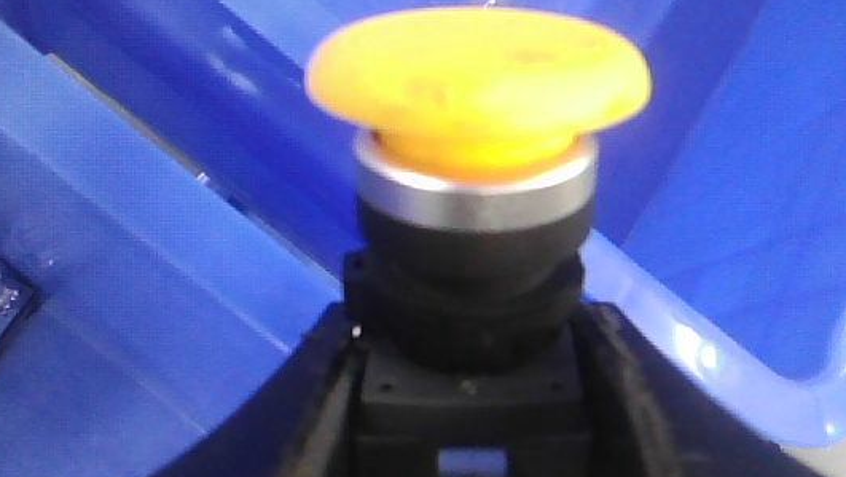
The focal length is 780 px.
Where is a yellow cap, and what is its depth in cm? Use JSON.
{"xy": [470, 93], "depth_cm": 8.7}
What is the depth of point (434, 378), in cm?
10.0
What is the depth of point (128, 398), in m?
0.26
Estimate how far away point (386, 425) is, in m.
0.10
